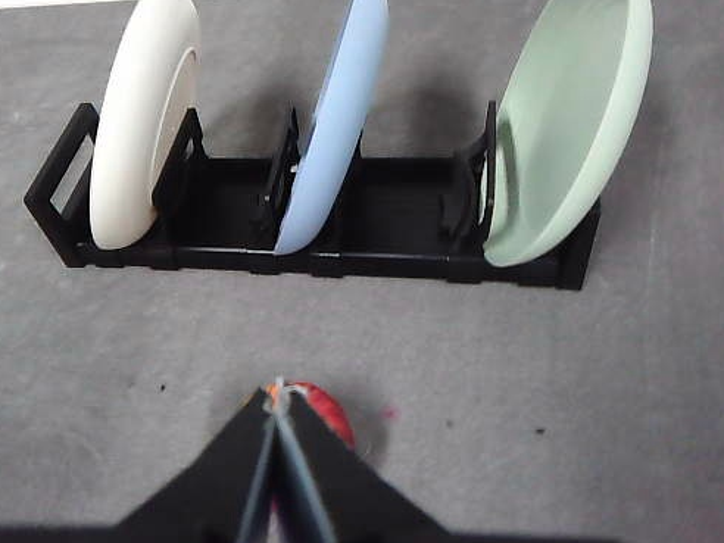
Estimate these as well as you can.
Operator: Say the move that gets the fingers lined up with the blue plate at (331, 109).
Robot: right by 0.027 meters, up by 0.024 meters
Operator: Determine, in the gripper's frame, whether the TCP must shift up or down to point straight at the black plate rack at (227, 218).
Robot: down
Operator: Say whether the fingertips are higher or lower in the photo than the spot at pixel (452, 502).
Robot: higher
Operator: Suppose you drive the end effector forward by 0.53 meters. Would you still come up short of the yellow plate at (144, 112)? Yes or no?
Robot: no
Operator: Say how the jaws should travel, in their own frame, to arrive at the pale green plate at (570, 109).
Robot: right by 0.187 meters, up by 0.016 meters, forward by 0.327 meters
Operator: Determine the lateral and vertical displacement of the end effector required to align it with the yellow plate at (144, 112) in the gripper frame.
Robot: left by 0.085 meters, up by 0.017 meters
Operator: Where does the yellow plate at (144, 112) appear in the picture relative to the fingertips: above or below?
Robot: above
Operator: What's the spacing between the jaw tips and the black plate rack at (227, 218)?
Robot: ~0.430 meters
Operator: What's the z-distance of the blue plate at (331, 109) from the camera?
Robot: ~0.371 meters
